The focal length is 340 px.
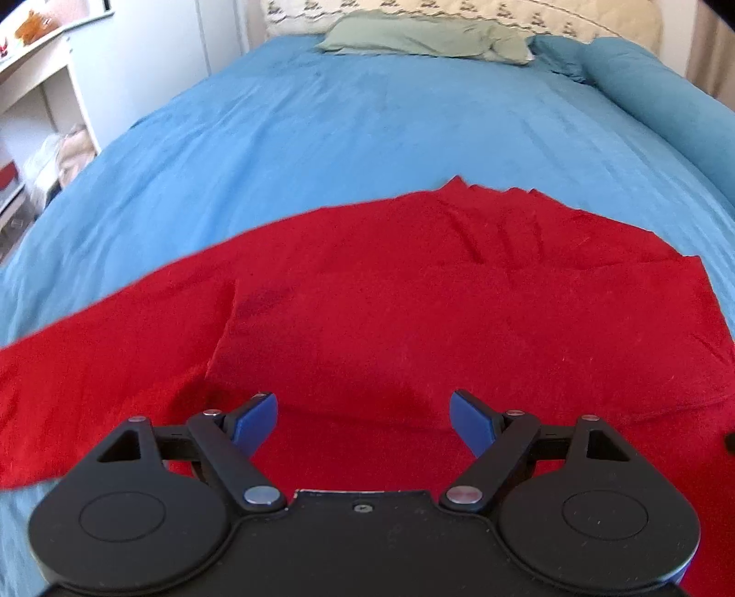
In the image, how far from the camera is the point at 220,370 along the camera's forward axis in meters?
0.178

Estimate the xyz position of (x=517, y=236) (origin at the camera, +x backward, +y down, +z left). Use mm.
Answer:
(-246, -66, -119)

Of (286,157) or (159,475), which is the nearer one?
(159,475)

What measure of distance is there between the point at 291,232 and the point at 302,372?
0.121 m

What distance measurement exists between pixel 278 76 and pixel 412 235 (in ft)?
1.979

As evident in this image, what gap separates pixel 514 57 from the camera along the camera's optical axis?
716mm

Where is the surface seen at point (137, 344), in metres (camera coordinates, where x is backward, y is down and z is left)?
(-0.190, 0.017, 0.156)

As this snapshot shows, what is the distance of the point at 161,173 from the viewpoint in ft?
1.086

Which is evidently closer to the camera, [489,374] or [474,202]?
[489,374]

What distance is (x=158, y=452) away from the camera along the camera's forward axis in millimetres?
69

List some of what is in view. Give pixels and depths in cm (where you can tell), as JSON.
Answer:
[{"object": "blue bed", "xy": [321, 137], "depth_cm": 36.3}, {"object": "red garment", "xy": [367, 302], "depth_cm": 20.4}, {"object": "patterned headboard cushion", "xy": [459, 9]}, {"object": "rolled blue blanket", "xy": [665, 101]}, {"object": "green pillow", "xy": [426, 39], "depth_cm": 72.5}]

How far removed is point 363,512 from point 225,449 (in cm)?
4.1

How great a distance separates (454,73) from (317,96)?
0.351 m

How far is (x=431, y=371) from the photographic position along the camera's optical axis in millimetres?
176

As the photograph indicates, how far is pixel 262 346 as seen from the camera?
187mm

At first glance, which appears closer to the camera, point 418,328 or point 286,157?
point 418,328

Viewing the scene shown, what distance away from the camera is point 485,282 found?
214mm

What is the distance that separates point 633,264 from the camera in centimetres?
22.8
